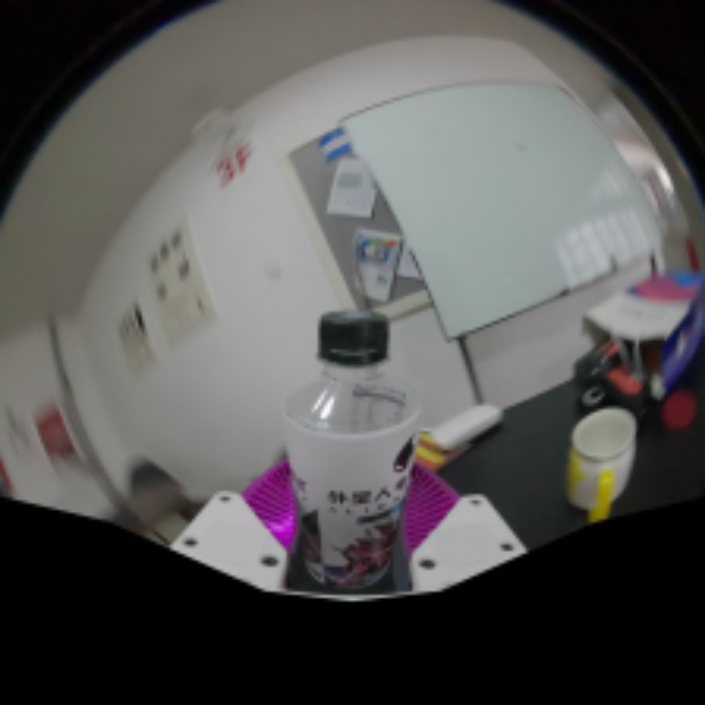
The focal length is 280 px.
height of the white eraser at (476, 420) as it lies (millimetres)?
Approx. 33 millimetres.
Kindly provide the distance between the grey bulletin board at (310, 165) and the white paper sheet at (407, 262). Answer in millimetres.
Approx. 701 millimetres.
